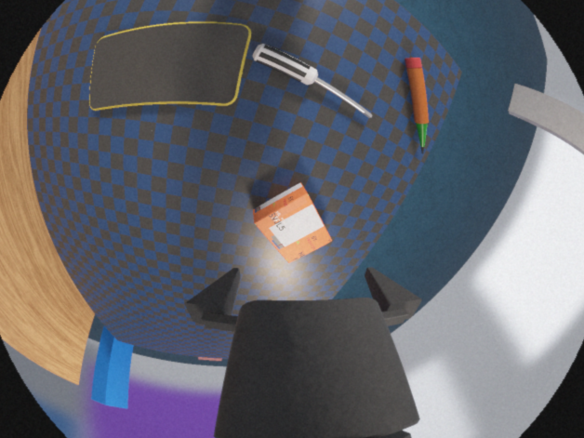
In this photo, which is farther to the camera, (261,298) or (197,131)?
(261,298)

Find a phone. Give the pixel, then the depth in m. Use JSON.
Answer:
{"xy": [169, 65], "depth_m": 0.105}

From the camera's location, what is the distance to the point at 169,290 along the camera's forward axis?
0.875 feet

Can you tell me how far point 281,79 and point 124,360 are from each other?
1635 mm

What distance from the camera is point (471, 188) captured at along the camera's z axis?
1549 millimetres

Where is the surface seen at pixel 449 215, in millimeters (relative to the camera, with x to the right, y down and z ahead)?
(1756, -38, 1693)

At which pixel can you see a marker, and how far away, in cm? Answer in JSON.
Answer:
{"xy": [418, 97], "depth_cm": 15.6}

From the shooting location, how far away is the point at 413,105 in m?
0.169

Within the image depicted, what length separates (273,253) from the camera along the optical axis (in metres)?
0.262

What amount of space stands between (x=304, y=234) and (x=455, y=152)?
1.810m

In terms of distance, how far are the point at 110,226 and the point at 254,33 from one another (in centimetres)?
27.4

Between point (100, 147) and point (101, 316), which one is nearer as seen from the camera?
point (100, 147)

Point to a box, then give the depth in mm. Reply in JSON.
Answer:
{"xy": [291, 223], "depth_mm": 205}

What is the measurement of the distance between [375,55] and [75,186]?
0.375 metres

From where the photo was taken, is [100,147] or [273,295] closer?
[100,147]

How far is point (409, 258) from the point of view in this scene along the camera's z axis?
1.937 metres

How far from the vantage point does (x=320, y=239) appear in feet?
0.750

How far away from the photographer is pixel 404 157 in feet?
0.709

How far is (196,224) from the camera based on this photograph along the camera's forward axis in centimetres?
21.0

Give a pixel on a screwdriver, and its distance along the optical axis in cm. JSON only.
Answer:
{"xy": [298, 71], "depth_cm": 12.7}

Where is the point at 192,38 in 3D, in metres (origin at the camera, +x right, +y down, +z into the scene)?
(-0.081, -0.146, 0.096)
